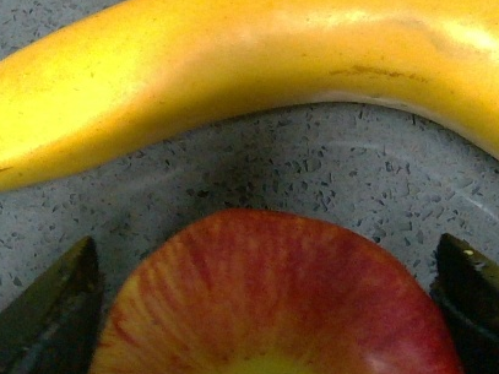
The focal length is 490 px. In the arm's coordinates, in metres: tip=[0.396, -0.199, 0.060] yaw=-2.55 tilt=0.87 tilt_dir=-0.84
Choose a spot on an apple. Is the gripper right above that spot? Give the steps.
Apple: pixel (276, 329)
Spot straight below the gripper: (263, 228)
Offset right in the picture ~ 0.002 m
Offset up in the picture ~ -0.020 m
Picture right, in the arm's axes = (cos(yaw), sin(yaw)) = (cos(-2.55), sin(-2.55)) = (-0.830, -0.558)
Picture up, in the arm's axes = (-sin(yaw), cos(yaw)) = (0.558, -0.830)
Move = offset right * picture right + offset up * picture up = 0.002 * (-0.830, -0.558) + (-0.020) * (0.558, -0.830) = (-0.013, 0.015) m
Target = tip + move = (0.396, -0.199) + (-0.013, 0.015) = (0.383, -0.184) m
Length of the move = sqrt((-0.013)**2 + 0.015**2) = 0.01985 m
Lined up (within 0.02 m)? 0.01985 < 0.02, so yes
